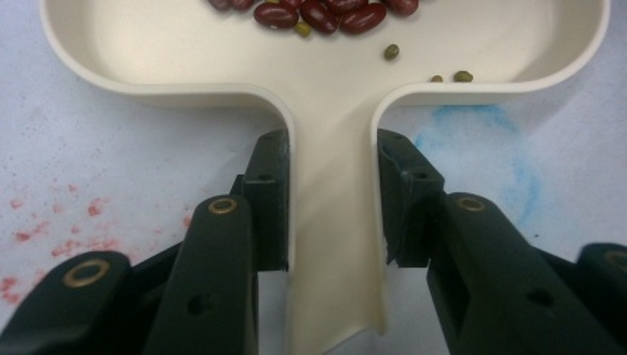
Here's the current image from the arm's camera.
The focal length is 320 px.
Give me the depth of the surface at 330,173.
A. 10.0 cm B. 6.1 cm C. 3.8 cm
A.
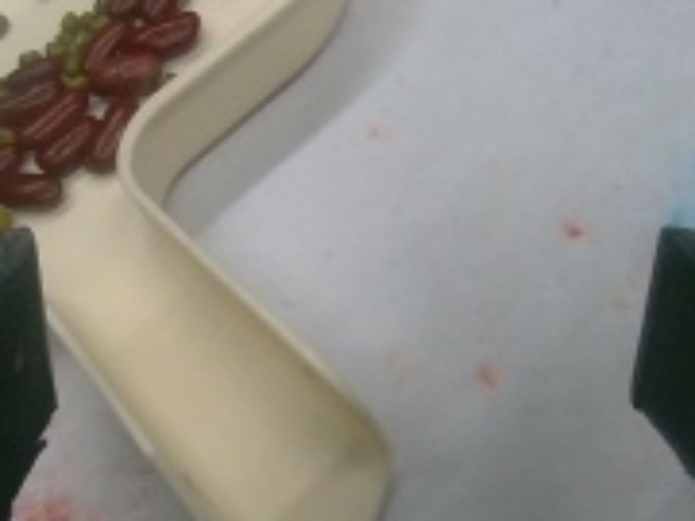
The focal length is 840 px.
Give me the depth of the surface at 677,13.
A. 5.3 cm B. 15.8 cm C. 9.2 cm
B.
